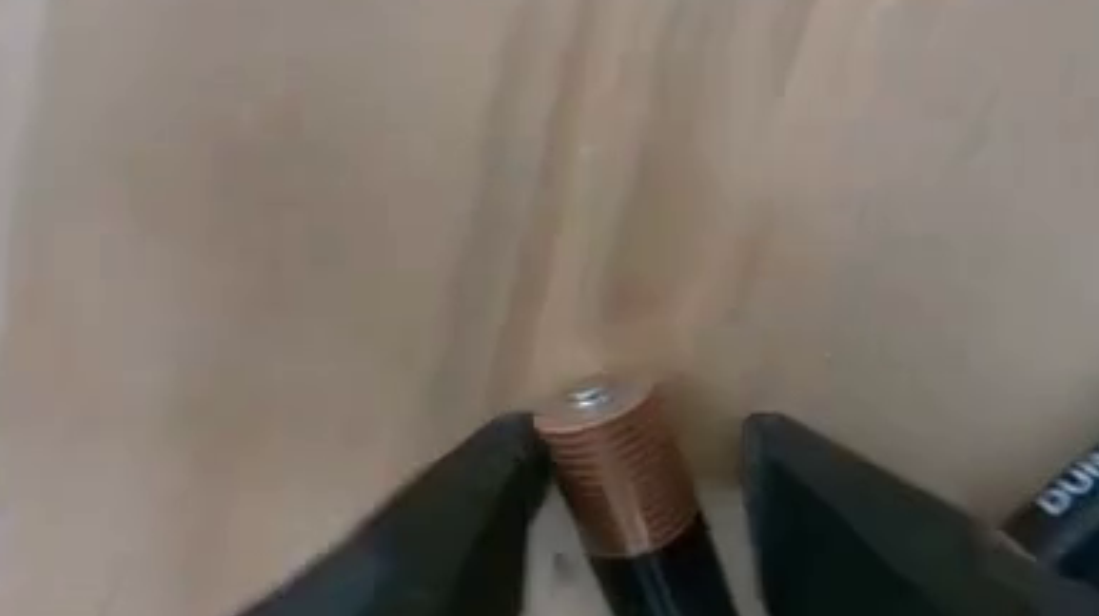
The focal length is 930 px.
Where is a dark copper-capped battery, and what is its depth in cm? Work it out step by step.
Pixel: (637, 563)
Edge pixels: (608, 601), (718, 561)
Span in pixels = √((718 − 608)² + (601 − 561)²) = 117 px
True span ≈ 1.3 cm
Distance from the camera = focal length × true span / span in pixels = 930 × 1.3 / 117 = 10.3 cm
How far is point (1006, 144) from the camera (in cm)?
10.3
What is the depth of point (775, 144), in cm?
10.3
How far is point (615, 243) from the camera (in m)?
0.10
